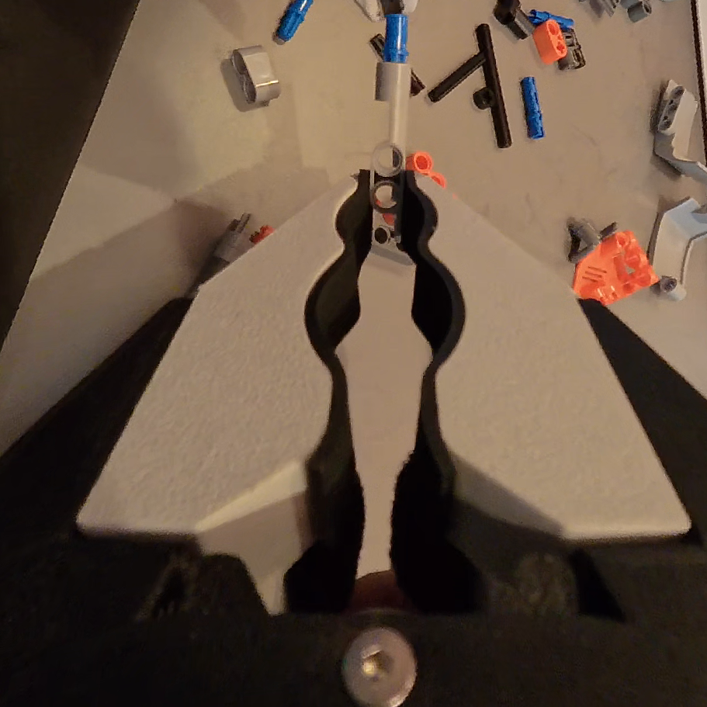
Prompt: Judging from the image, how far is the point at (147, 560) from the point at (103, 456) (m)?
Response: 0.015 metres

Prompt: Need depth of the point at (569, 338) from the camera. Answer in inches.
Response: 3.4 inches

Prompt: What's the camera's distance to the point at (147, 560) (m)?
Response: 0.066 metres

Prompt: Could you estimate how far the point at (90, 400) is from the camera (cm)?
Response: 8.1 centimetres

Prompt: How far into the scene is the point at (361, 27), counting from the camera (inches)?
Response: 7.4 inches

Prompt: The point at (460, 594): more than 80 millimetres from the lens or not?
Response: yes

